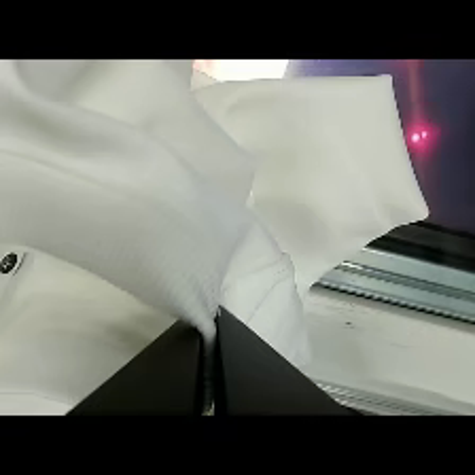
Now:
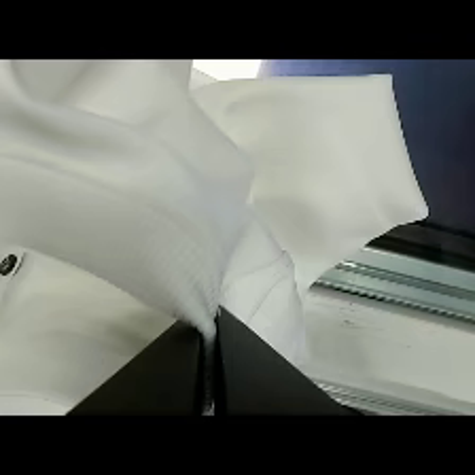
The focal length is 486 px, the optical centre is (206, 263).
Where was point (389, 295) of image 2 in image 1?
[386, 295]
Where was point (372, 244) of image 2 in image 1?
[372, 245]
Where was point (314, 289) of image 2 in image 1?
[314, 290]
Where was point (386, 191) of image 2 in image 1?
[387, 192]
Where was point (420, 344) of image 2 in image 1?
[420, 345]
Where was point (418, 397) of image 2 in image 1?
[418, 398]
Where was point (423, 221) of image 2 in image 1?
[423, 221]
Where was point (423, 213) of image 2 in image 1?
[423, 213]
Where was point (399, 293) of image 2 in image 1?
[397, 293]
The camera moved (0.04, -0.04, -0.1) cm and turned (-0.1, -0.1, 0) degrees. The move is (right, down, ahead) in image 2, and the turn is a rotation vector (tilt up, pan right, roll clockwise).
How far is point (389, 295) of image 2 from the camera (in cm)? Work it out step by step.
In image 1: (386, 295)
Lens distortion: small
Without the rotation = (386, 295) rotated by (0.1, 0.1, 0) degrees = (387, 294)
Disparity in x = 387 - 389 = -2 px, too small to triangulate
Depth by eye ~ 36.7 cm
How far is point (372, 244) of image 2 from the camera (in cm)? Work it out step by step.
In image 1: (372, 245)
Lens distortion: small
Without the rotation = (372, 245) rotated by (0.1, 0.1, 0) degrees = (373, 244)
Disparity in x = 373 - 372 = 1 px, too small to triangulate
Depth by eye ~ 35.2 cm
